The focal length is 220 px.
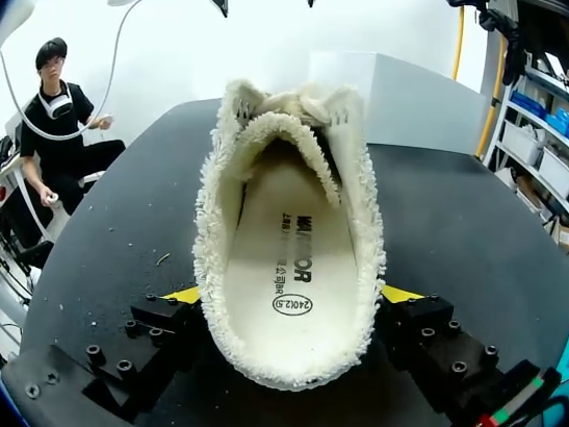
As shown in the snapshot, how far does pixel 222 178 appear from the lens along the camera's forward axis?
0.308 ft

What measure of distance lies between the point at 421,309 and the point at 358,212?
0.048 metres

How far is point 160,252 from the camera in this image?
0.139m

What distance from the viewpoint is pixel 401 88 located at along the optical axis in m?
0.247

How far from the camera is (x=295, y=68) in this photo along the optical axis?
101.4 cm

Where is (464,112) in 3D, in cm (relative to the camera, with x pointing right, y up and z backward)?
(33.4, 18.7, -27.3)

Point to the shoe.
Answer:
(288,253)

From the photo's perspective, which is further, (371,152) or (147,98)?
(147,98)

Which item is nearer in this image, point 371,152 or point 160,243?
point 160,243

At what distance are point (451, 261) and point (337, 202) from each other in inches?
4.38

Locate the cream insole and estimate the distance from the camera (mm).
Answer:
(292, 275), 102 mm

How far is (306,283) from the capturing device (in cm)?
9.7

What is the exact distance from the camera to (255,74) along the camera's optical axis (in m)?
1.018

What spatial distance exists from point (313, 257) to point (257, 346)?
2.14 inches

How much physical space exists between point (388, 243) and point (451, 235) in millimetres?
74

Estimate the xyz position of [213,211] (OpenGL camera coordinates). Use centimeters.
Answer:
(-2.9, 0.1, -8.7)

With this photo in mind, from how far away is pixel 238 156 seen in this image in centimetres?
10.9

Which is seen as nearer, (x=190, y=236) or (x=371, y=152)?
(x=190, y=236)

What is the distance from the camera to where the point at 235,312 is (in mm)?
81
